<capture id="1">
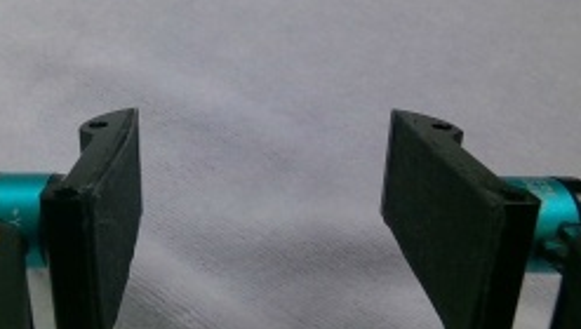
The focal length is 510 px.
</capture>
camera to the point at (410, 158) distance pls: About 9.9 cm
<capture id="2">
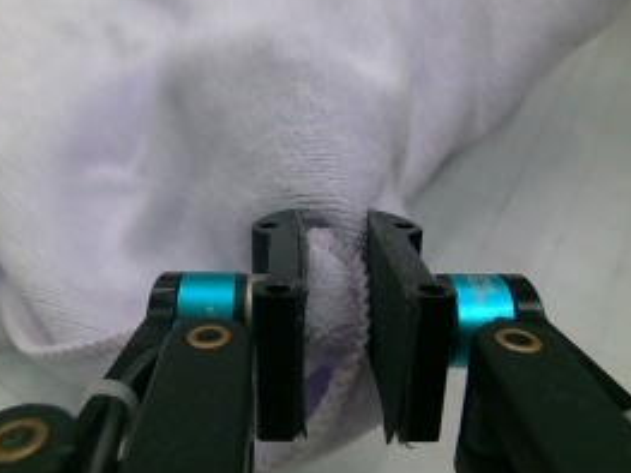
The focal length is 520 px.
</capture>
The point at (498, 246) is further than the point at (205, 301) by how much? About 12.5 cm
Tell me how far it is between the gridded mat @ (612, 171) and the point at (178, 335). About 22.8 cm
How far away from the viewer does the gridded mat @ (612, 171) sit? About 23.7 cm
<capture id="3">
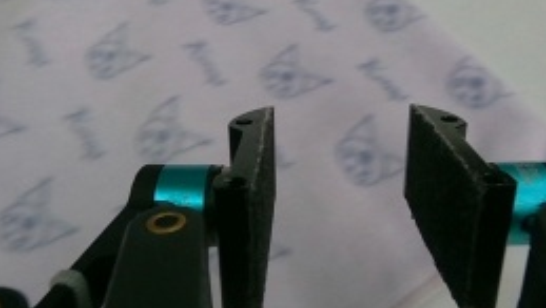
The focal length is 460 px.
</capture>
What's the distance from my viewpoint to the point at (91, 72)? About 21.8 cm
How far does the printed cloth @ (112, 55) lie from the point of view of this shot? About 22.2 cm
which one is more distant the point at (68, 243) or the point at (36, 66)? The point at (36, 66)
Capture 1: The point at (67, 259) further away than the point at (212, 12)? No
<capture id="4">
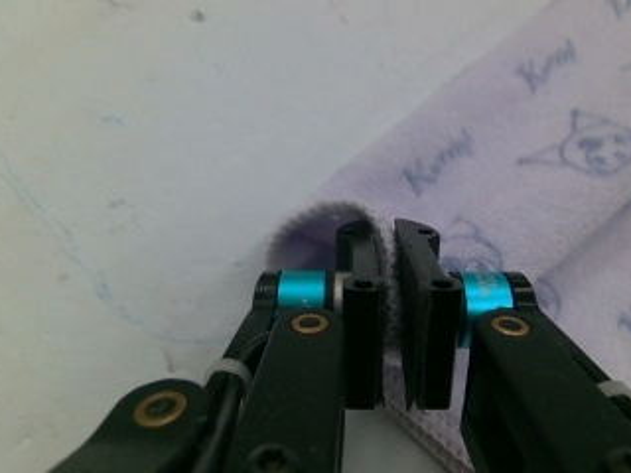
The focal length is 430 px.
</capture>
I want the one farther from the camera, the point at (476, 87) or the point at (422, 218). The point at (476, 87)
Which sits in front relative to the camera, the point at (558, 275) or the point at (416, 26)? The point at (558, 275)
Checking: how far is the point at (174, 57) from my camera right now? About 16.4 cm
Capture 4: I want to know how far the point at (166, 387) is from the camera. About 6.1 cm
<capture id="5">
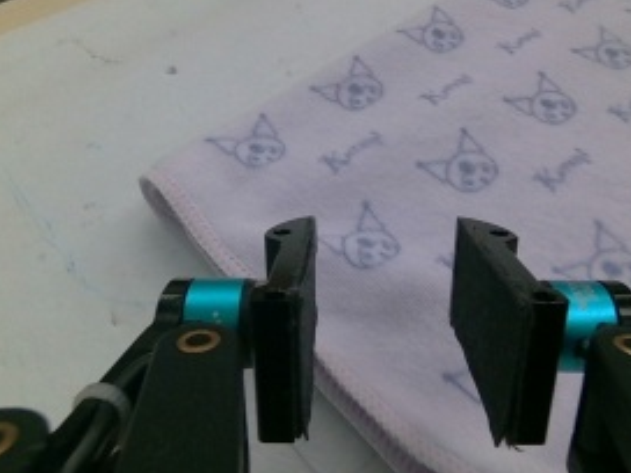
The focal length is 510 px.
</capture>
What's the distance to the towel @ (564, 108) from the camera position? About 21.6 cm
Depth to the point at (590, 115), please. About 21.5 cm
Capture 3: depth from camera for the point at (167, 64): About 21.7 cm
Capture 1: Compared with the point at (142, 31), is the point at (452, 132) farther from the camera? No
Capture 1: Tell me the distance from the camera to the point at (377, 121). About 17.7 cm
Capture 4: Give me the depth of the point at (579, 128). About 13.5 cm
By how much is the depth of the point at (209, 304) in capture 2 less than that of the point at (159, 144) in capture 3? 11.4 cm
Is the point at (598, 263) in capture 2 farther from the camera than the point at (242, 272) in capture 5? Yes
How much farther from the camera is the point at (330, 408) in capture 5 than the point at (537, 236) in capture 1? 6.9 cm
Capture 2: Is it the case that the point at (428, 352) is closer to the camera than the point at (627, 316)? Yes
